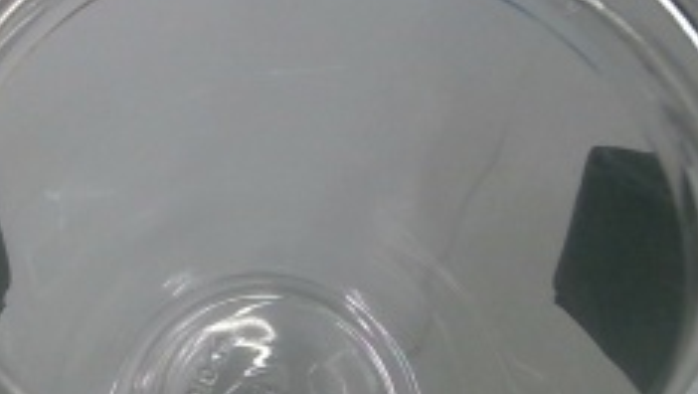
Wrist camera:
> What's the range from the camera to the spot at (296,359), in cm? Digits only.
18.5
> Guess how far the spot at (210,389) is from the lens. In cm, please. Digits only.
17.4
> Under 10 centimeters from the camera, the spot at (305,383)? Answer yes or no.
no
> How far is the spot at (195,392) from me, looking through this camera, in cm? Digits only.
17.3
